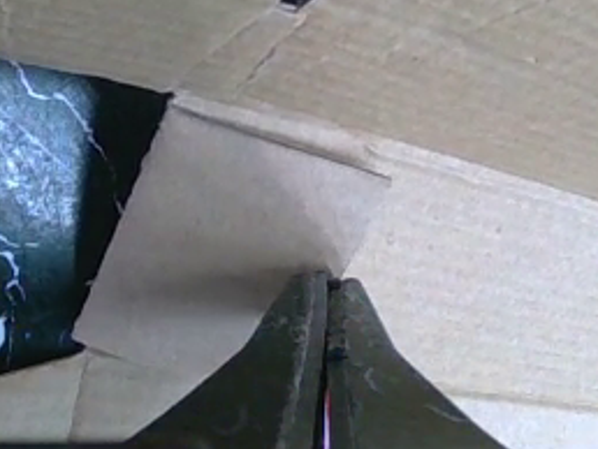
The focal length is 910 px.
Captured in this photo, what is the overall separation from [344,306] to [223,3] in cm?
4.7

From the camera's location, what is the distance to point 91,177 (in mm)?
150

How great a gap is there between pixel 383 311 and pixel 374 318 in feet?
0.15

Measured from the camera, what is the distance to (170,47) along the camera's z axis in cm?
11.4

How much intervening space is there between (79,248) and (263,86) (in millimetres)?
47

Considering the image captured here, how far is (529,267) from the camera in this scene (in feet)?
0.56

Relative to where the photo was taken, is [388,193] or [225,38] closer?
[225,38]

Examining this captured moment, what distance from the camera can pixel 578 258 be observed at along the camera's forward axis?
0.17 meters

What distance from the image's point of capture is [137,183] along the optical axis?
0.459 ft

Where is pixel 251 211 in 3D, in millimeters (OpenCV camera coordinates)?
(-7, -2, 142)

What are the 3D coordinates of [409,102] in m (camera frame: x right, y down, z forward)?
(0.016, -0.017, 0.127)

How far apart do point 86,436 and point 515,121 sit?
0.286 feet

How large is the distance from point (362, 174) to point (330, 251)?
0.051 feet

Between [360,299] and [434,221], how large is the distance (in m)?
0.03

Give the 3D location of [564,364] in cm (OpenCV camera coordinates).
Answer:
(5.8, 3.0, 19.5)

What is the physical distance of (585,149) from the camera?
0.458 feet

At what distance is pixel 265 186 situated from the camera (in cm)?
14.0

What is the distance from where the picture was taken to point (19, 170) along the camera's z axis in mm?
144

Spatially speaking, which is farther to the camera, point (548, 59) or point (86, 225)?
point (86, 225)

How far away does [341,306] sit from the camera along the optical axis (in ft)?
0.42
